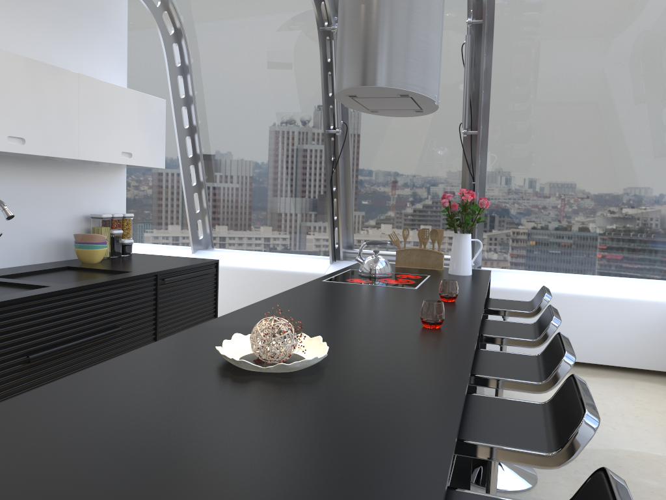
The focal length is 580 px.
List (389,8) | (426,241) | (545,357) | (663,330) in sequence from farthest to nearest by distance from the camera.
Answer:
1. (663,330)
2. (426,241)
3. (389,8)
4. (545,357)

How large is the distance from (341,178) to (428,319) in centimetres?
340

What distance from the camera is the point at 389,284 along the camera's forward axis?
134 inches

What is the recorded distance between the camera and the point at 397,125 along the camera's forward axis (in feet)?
17.4

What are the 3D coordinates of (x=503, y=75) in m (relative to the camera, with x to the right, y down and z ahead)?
(1.45, -1.48, 4.90)

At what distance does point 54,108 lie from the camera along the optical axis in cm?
330

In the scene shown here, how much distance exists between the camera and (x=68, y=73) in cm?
338

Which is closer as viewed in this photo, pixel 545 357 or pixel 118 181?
pixel 545 357

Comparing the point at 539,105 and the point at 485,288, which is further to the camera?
the point at 539,105

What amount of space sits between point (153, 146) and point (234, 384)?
3.13 m

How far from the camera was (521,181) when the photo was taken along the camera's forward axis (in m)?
5.16

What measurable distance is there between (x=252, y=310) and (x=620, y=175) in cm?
382

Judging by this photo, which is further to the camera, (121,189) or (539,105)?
(539,105)

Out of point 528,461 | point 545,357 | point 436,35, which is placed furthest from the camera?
point 436,35

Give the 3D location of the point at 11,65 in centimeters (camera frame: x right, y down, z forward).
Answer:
(-167, -96, 300)

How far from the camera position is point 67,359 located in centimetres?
287

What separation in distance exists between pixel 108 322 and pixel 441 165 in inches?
131

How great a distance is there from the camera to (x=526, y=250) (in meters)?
5.37

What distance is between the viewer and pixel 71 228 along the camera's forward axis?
3963 mm

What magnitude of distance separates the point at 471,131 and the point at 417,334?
3.15 meters

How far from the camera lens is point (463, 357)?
187 centimetres

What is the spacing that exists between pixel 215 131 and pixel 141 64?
1005mm

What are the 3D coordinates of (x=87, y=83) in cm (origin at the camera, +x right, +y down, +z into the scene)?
(-151, -102, 354)
